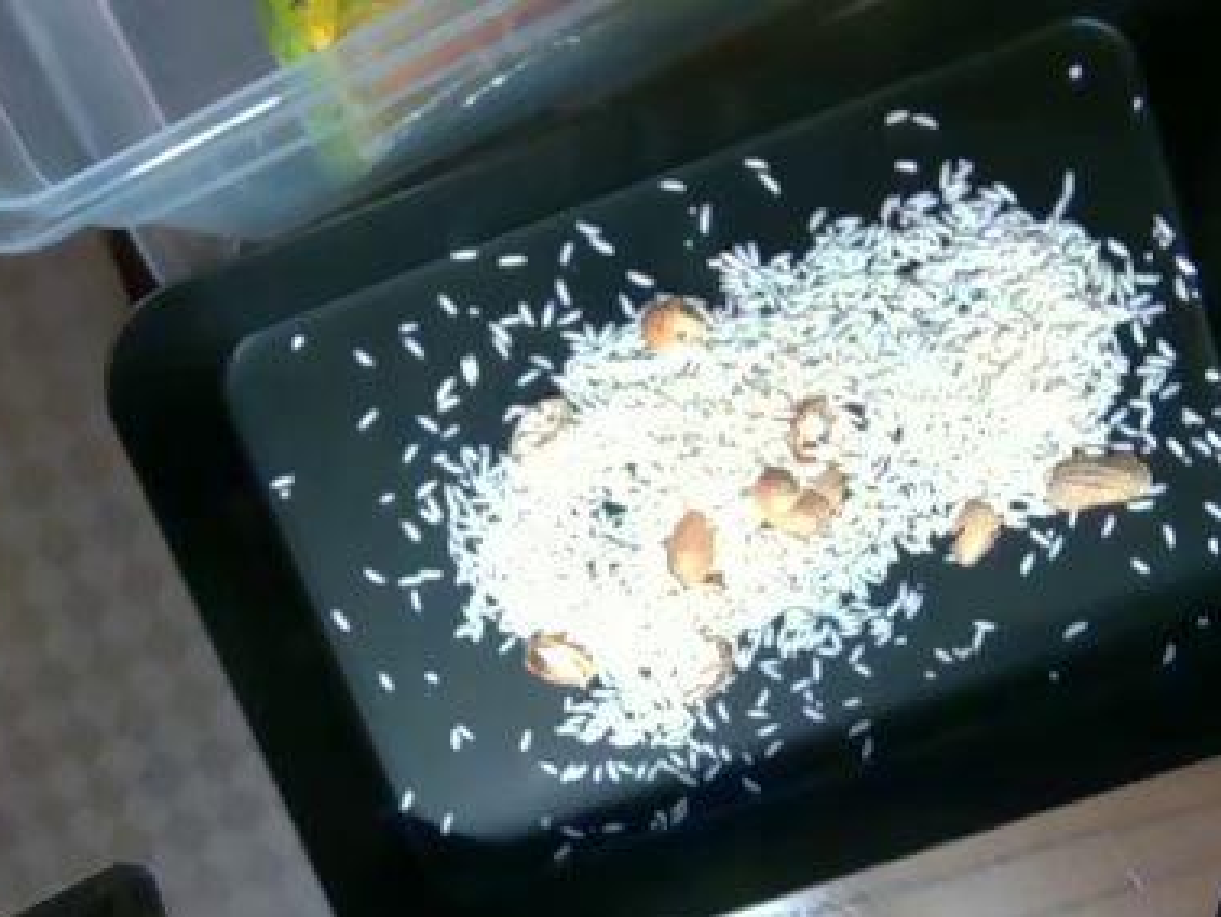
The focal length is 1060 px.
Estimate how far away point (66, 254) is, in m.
0.275
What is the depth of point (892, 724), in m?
0.293
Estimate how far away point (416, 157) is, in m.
0.255
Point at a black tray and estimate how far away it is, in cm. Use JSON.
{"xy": [571, 870], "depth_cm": 30.1}
